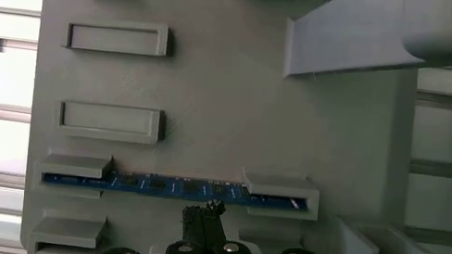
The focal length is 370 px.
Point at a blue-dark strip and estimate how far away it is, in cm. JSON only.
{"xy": [152, 184], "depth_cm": 19.1}
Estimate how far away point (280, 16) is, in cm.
20.8
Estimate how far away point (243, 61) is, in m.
0.208
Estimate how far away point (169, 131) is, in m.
0.208
